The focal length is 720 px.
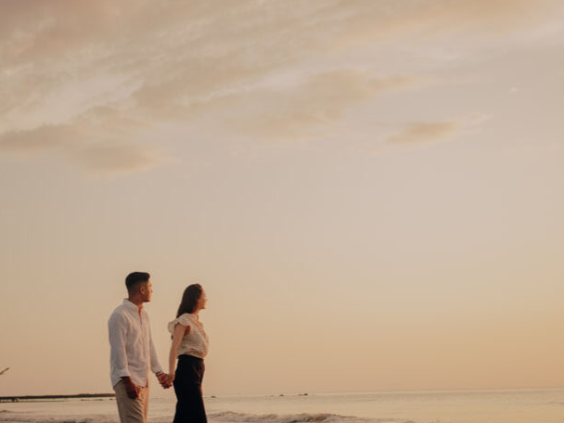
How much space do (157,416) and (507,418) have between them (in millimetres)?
14702

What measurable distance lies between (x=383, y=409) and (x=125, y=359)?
38225mm

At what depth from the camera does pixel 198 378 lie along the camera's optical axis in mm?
8946

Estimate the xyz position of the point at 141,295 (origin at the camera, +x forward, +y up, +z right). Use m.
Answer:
(8.35, -0.99, -1.64)

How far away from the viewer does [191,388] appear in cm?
882

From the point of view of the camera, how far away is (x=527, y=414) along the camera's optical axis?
31.5 m

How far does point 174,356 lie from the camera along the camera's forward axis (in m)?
8.65

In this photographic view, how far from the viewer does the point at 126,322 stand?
8140 millimetres

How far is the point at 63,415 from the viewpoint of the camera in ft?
125

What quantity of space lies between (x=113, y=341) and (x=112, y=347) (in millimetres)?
72

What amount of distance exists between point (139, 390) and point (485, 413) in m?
28.3

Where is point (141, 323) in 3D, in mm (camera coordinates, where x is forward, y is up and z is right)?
(8349, -1313, -1640)

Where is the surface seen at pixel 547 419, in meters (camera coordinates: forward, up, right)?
(25.57, -7.54, 9.60)

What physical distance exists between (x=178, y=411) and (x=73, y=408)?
55.2 m

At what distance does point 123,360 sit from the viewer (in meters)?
8.04

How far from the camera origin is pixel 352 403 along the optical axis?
70443mm

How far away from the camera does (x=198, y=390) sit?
8911mm
